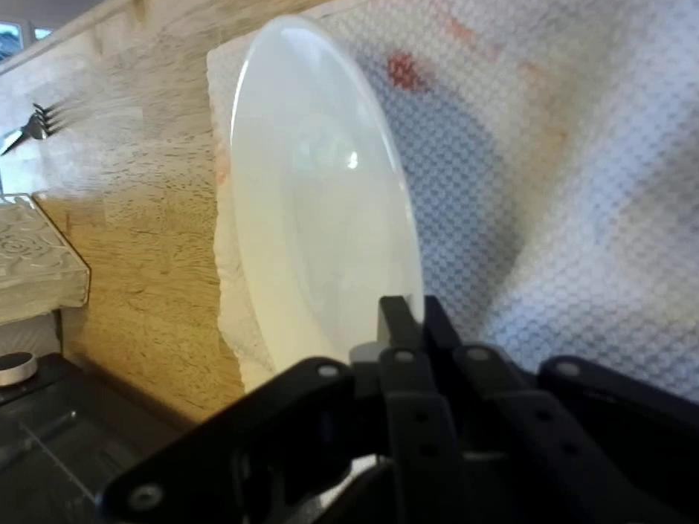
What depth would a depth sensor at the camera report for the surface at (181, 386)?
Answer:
40.4 cm
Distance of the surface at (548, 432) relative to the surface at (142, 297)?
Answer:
38.7 cm
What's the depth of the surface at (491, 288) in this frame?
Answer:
21.4 cm
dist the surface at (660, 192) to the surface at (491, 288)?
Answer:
6.5 cm
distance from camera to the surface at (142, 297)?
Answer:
42.7 cm
